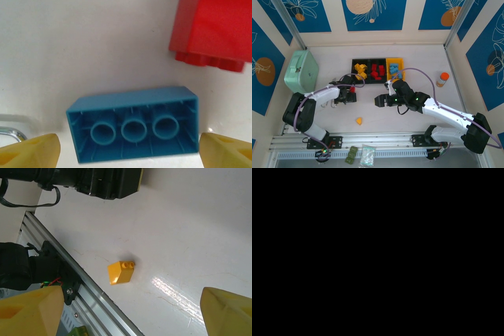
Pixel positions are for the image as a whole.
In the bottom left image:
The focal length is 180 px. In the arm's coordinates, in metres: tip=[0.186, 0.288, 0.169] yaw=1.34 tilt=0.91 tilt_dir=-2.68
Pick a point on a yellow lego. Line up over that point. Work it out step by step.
Yellow lego: at (120, 271)
Spot straight below the gripper: (213, 279)
Offset right in the image ≈ -0.124 m
Offset up in the image ≈ 0.006 m
Image right, in the arm's axes = (cos(yaw), sin(yaw)) = (cos(1.34), sin(1.34)) = (0.229, 0.973)
Image up, in the arm's axes = (-sin(yaw), cos(yaw)) = (-0.973, 0.229)
Move = offset right · image right + offset up · image up = -0.124 · (0.229, 0.973) + 0.006 · (-0.973, 0.229) = (-0.034, -0.119) m
New position = tip + move = (0.186, 0.288) + (-0.034, -0.119) = (0.152, 0.169) m
Distance to move = √((-0.034)² + (-0.119)²) = 0.124 m
Lined up to begin with (within 0.02 m)? 0.124 ≥ 0.02, so no
